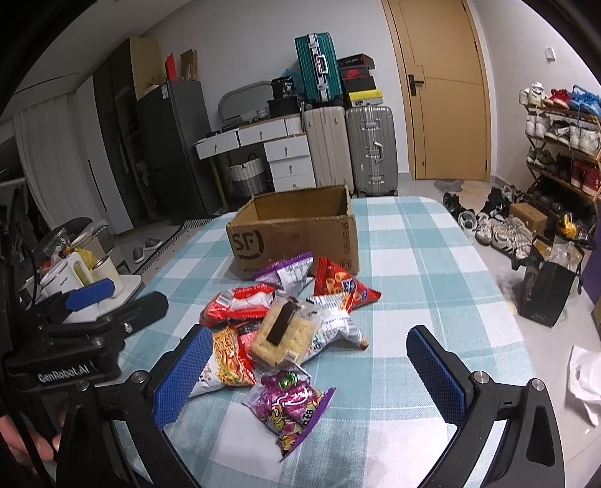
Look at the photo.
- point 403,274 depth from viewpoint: 13.0 inches
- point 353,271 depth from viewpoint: 13.7 inches
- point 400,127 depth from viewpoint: 73.0 inches
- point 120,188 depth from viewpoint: 86.1 inches
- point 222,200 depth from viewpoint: 85.3 inches
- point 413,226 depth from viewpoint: 17.6 inches
